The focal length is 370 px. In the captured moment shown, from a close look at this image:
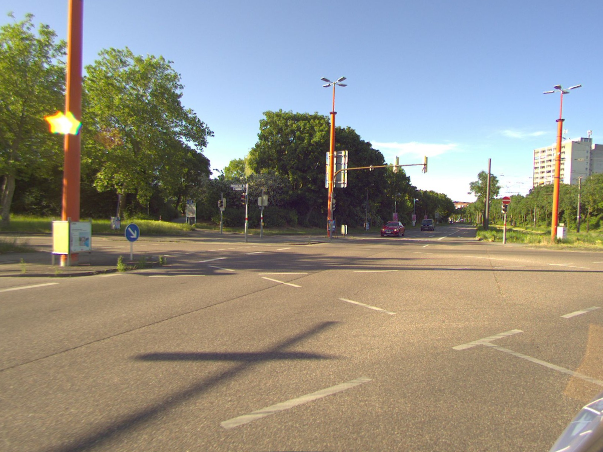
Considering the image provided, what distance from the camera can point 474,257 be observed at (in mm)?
15588

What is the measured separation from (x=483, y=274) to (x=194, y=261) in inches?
357

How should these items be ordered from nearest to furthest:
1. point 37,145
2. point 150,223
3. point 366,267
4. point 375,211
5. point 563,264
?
1. point 366,267
2. point 563,264
3. point 37,145
4. point 150,223
5. point 375,211

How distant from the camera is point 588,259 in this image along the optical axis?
621 inches

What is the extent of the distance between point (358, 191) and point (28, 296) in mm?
42897

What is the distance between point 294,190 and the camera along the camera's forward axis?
133ft

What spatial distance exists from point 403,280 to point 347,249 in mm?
9273

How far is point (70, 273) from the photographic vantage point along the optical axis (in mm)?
9399

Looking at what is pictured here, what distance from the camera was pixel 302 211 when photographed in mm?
44015

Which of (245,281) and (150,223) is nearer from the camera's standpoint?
(245,281)

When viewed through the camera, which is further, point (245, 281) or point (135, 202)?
point (135, 202)

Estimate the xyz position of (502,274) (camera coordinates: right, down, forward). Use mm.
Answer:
(5766, 1333, 10868)

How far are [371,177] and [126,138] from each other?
27.8 meters

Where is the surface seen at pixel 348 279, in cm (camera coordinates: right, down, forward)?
(118, 129, 943)

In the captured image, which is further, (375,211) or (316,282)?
(375,211)

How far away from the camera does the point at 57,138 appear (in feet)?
92.3

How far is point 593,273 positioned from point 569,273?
2.96ft

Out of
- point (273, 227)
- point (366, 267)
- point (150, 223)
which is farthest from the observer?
point (273, 227)

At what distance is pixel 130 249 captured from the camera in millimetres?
15945

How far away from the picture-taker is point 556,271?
11851 millimetres

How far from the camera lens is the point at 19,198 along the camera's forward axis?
4393 cm

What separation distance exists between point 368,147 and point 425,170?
64.5 feet

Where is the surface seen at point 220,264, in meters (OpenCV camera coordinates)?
(-2.61, 1.19, 11.95)
